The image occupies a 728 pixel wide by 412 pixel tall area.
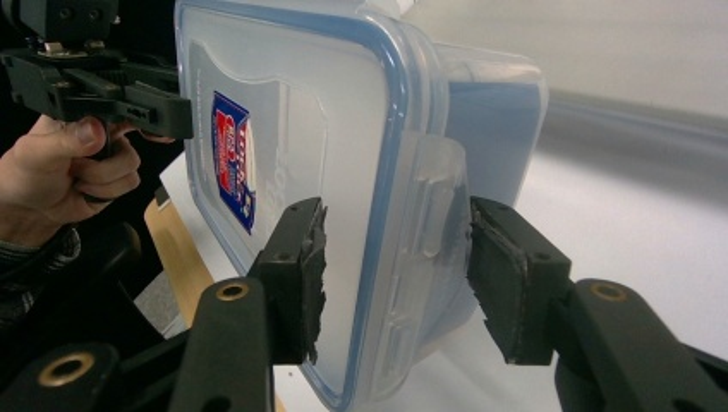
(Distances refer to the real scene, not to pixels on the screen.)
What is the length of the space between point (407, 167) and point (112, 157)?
274 millimetres

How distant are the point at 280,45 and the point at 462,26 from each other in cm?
26.5

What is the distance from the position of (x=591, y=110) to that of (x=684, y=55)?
0.051 m

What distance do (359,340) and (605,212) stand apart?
16.6cm

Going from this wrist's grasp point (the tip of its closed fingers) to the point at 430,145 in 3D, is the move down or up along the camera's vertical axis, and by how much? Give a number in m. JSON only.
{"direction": "up", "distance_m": 0.020}

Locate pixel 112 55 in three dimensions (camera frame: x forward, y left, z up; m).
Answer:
(0.249, 0.169, 0.101)

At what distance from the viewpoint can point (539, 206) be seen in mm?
215

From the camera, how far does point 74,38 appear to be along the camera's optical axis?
240 millimetres

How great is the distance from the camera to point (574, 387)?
0.065 meters

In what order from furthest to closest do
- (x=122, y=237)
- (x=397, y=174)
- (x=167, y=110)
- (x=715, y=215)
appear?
1. (x=122, y=237)
2. (x=167, y=110)
3. (x=715, y=215)
4. (x=397, y=174)

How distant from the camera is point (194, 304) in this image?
12.42 inches

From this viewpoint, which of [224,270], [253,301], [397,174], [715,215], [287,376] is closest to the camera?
[253,301]

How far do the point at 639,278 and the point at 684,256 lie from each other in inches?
0.83

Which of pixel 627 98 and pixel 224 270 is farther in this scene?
pixel 224 270

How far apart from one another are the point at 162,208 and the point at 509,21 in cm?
43.2

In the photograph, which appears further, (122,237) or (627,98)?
(122,237)

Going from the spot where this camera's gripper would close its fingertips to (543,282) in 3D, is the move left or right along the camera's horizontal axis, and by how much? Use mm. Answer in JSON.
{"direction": "right", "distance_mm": 26}

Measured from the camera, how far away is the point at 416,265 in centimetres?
9.5

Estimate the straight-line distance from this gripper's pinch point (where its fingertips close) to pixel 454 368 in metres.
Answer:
0.112

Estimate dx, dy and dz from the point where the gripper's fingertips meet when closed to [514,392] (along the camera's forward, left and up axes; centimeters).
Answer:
(5.6, -6.0, -7.8)

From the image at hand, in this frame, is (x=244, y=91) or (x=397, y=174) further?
(x=244, y=91)

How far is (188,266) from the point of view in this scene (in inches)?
13.88

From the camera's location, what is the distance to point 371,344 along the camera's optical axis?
0.314 ft

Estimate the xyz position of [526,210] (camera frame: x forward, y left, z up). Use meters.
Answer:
(0.219, -0.096, -0.003)

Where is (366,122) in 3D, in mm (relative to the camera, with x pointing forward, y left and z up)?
(88, -1, 20)

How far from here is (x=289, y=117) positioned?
0.446ft

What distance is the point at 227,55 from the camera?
0.593ft
